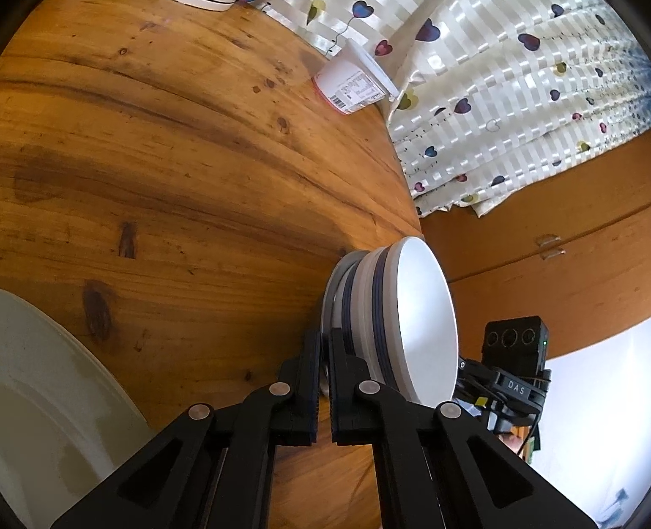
Q: From this vantage point, how far off is the heart-print curtain near (493,92)? [inches] Format: JSON
A: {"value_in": 22.2}
Q: point (153,246) vs point (317,238), which is further away
Format: JSON
A: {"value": "point (317,238)"}
Q: what depth is point (326,405) at
[inches] Format: JSON
A: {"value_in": 6.5}
